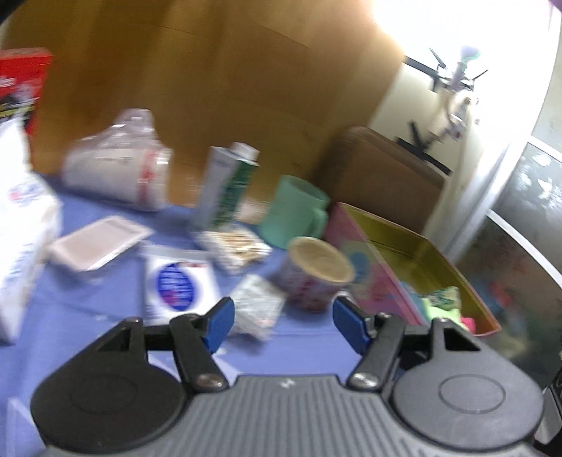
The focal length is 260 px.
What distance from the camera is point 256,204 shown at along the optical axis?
482 mm

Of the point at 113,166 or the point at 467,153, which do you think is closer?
the point at 113,166

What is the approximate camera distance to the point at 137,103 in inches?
12.85

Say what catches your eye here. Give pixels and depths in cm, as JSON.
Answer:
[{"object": "pink tin box", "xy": [372, 281], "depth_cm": 34.2}, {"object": "patterned sponge", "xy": [444, 294], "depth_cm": 38.3}, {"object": "mint mug", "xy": [299, 216], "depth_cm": 39.6}, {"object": "printed cup", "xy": [318, 278], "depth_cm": 28.5}, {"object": "cotton-swab pack", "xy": [235, 248], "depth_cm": 32.1}, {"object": "green carton", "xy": [225, 192], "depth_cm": 31.3}]

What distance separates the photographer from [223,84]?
353mm

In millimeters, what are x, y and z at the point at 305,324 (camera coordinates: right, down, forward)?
(21, 95, 286)

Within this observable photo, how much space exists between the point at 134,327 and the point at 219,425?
0.188 feet

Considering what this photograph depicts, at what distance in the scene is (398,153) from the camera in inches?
19.48

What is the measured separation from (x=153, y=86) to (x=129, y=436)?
0.440 meters

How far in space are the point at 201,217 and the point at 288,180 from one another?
0.164 metres

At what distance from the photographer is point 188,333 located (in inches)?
3.36

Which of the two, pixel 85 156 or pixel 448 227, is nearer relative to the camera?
pixel 85 156

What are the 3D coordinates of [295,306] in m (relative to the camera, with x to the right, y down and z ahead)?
(0.011, 0.079, 0.305)

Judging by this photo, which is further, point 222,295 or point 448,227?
point 448,227

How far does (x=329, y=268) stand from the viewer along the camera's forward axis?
310mm

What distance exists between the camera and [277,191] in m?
0.407

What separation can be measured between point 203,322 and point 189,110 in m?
0.380

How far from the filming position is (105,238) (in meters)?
0.227
